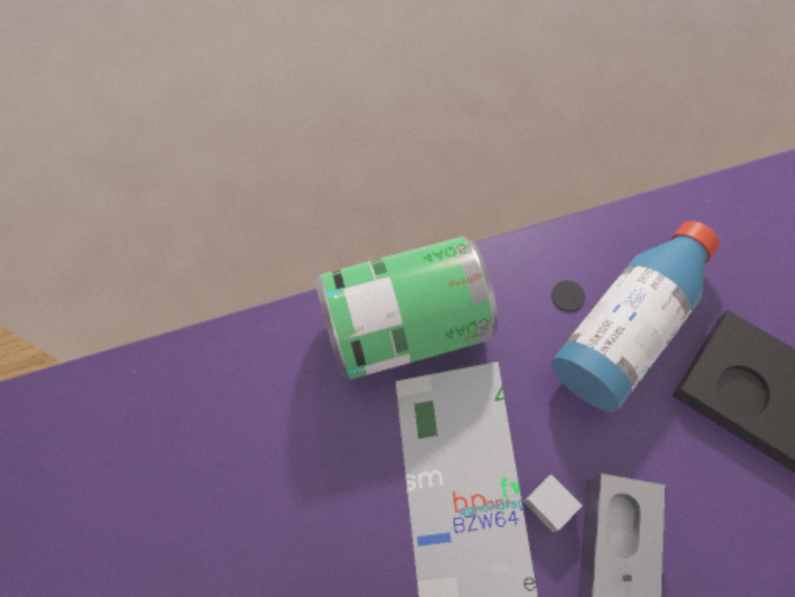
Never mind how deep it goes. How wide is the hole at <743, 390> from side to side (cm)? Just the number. 3.5
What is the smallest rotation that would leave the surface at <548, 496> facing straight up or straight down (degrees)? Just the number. 0
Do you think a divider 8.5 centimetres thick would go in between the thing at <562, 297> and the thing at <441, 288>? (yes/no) No
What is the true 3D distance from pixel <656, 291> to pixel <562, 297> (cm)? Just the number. 7.4
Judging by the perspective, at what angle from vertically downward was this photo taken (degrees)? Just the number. 22
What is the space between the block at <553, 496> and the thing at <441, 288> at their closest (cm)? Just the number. 9.6
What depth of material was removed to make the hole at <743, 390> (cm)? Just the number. 0.6
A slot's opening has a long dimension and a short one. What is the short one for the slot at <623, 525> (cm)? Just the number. 2.0
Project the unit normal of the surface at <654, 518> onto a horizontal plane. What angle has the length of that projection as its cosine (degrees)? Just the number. 90
